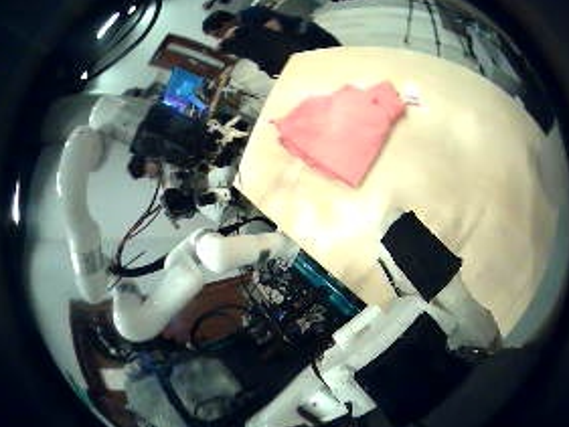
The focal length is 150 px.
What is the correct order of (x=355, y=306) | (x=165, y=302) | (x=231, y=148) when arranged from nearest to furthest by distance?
(x=165, y=302)
(x=355, y=306)
(x=231, y=148)

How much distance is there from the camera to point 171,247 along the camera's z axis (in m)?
1.664

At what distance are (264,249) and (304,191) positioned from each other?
0.225 meters

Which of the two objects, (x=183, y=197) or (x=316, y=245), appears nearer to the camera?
(x=183, y=197)

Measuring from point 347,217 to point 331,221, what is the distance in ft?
0.164

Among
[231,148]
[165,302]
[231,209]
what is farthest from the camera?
[231,148]

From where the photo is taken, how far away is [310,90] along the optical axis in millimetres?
471

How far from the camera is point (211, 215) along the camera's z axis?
142.0 centimetres

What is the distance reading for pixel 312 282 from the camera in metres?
0.508

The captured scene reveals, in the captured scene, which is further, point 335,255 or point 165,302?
point 335,255

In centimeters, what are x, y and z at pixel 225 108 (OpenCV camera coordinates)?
(-54.3, -95.2, 117.0)

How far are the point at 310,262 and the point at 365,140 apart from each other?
415 mm

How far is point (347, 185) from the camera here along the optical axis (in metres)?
0.391

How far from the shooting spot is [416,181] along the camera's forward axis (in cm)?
27.1

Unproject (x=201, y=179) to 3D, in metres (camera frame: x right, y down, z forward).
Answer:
(-0.170, -0.070, 0.287)

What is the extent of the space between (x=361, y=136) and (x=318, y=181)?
17.6cm

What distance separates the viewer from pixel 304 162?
1.588 ft

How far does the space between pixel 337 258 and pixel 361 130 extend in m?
0.353

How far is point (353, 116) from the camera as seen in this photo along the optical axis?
0.341m

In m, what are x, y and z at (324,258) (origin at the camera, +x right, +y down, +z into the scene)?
(0.119, 0.132, 0.430)

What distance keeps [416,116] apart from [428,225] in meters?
0.274

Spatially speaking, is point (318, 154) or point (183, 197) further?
point (318, 154)

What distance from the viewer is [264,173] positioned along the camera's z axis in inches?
24.59
